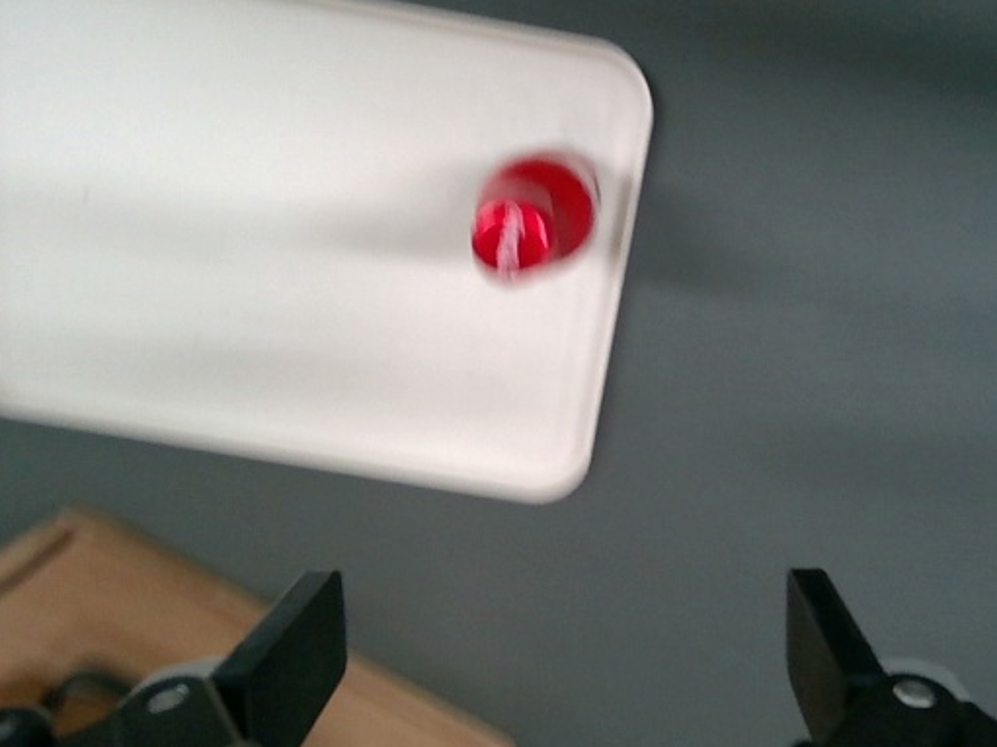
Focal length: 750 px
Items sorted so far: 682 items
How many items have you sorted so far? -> 682 items
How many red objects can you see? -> I can see one red object.
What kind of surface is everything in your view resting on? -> A plain dark grey surface
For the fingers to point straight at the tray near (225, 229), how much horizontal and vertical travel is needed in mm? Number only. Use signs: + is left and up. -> [211, 73]
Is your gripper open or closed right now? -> My gripper is open, with its two jaws wide apart.
